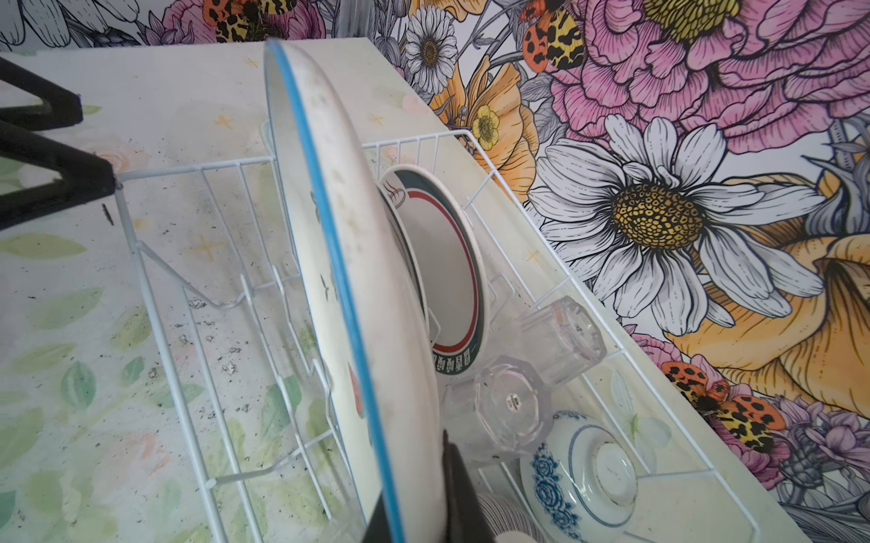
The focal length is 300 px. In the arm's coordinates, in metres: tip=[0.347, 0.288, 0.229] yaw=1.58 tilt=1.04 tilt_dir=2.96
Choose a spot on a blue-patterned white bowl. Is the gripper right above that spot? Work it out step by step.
Blue-patterned white bowl: at (578, 473)
Where the gripper would land: (347, 476)
Error right in the image: about 0.190 m
Error up in the image: about 0.000 m
Image right, in the arm's axes = (cos(yaw), sin(yaw)) = (cos(1.58), sin(1.58)) = (-0.009, 1.000)
Image up, in the arm's axes = (-sin(yaw), cos(yaw)) = (-1.000, -0.009)
Move = error right * image right + error up * image up = 0.190 * (-0.009, 1.000) + 0.000 * (-1.000, -0.009) = (-0.002, 0.190) m
Goal = tip + move = (0.347, 0.288) + (-0.002, 0.190) = (0.345, 0.478) m
Length of the move = sqrt((-0.002)^2 + 0.190^2) = 0.190 m
Lined up (within 0.02 m)? 0.190 >= 0.02, so no
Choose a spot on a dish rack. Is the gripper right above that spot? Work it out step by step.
Dish rack: at (584, 394)
Where the gripper would land: (347, 476)
Error right in the image: about 0.291 m
Error up in the image: about 0.086 m
Image right, in the arm's axes = (cos(yaw), sin(yaw)) = (cos(1.58), sin(1.58)) = (-0.009, 1.000)
Image up, in the arm's axes = (-sin(yaw), cos(yaw)) = (-1.000, -0.009)
Move = error right * image right + error up * image up = 0.291 * (-0.009, 1.000) + 0.086 * (-1.000, -0.009) = (-0.089, 0.290) m
Goal = tip + move = (0.347, 0.288) + (-0.089, 0.290) = (0.258, 0.578) m
Length of the move = sqrt((-0.089)^2 + 0.290^2) = 0.303 m
Lined up (within 0.02 m)? 0.303 >= 0.02, so no
